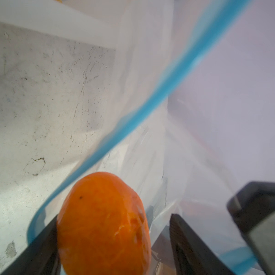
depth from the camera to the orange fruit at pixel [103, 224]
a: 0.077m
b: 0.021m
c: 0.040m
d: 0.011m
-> a
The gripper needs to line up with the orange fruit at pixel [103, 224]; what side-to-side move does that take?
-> left 0.007m
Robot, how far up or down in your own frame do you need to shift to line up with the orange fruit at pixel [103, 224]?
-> up 0.016m
